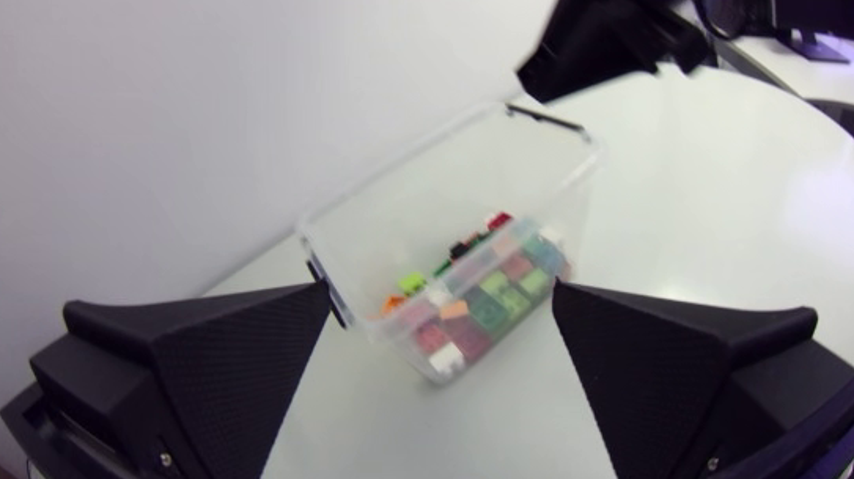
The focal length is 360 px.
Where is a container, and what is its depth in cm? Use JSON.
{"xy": [494, 175], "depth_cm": 47.4}
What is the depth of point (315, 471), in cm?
29.1
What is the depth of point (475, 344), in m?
0.341
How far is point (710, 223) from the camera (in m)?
0.397
